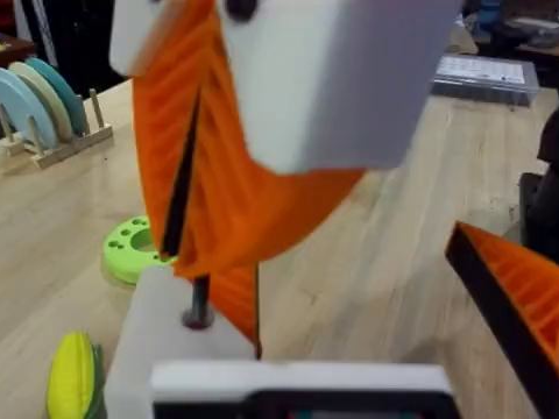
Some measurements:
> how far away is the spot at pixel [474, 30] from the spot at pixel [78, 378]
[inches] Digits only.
77
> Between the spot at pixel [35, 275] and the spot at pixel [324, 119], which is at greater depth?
spot at pixel [35, 275]
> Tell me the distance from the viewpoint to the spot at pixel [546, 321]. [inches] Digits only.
4
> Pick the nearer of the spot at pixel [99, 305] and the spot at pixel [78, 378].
spot at pixel [78, 378]
